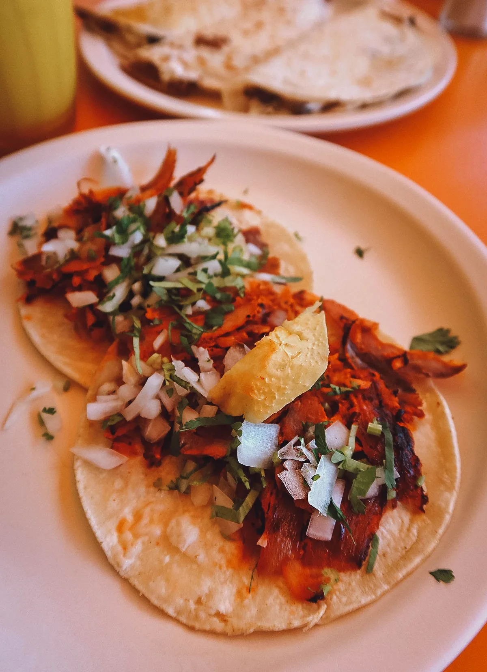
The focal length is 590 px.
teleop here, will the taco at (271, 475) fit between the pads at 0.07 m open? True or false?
false

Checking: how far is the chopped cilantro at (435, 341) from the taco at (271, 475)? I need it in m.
around 0.091 m

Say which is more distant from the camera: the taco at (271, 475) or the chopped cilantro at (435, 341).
the chopped cilantro

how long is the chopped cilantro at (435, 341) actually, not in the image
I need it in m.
around 0.019 m

